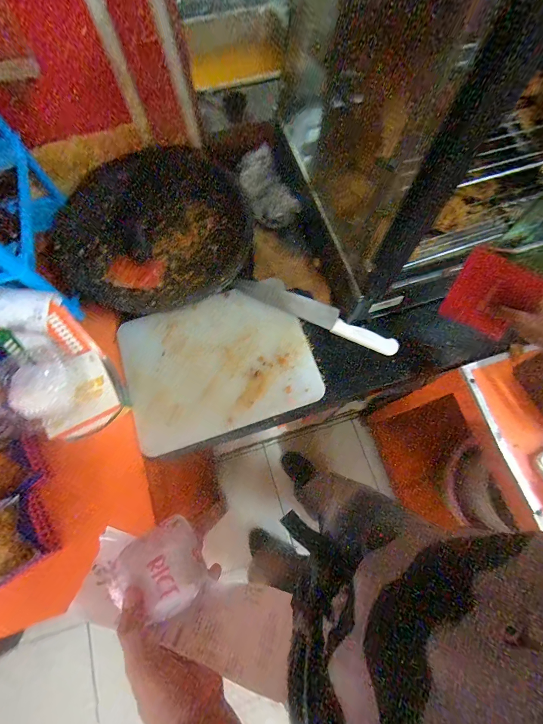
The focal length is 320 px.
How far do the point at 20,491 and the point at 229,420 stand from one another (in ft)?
1.22

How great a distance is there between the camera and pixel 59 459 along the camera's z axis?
605mm

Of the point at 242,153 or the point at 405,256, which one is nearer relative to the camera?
the point at 405,256

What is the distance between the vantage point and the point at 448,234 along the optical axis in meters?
0.56

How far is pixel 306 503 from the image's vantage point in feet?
3.33

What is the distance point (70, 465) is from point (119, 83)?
0.73 metres

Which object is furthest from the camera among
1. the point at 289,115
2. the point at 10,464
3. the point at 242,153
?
the point at 242,153

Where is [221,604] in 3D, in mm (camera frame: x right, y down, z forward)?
(-49, 238, 309)

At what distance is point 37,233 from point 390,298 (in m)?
0.73

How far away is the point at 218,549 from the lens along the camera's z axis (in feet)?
3.85

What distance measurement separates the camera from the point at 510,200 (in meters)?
0.60

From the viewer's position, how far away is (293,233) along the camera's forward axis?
2.351 feet

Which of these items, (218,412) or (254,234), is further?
(254,234)

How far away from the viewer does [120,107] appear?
2.118 ft

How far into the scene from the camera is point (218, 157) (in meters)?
0.72

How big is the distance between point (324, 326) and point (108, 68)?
2.081 feet

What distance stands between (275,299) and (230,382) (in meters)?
0.20

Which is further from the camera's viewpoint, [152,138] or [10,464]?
[152,138]

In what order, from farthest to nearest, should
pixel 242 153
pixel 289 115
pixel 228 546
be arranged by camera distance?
pixel 228 546 → pixel 242 153 → pixel 289 115

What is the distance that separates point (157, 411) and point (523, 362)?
70.5 cm

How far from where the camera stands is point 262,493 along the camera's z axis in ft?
4.25

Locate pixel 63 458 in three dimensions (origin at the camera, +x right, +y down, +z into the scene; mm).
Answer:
(-401, 185, 609)

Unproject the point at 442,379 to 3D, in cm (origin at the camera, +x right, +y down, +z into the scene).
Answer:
(38.8, 4.1, 72.0)
